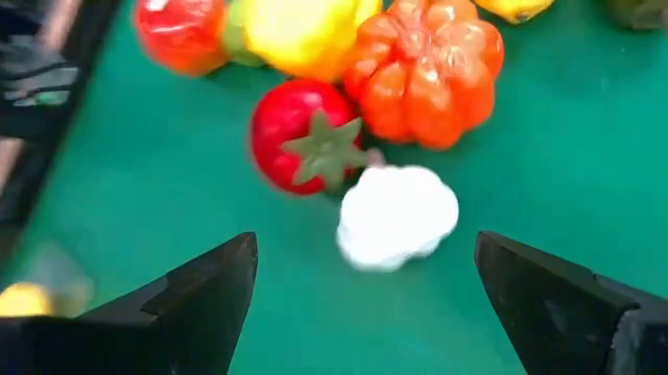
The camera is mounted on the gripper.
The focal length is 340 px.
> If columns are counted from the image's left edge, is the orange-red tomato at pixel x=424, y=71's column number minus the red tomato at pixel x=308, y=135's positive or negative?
positive
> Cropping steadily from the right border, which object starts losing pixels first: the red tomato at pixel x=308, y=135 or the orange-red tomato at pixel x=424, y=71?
the orange-red tomato
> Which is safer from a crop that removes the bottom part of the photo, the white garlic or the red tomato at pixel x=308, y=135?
the red tomato
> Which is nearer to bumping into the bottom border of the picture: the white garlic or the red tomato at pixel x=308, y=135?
the white garlic
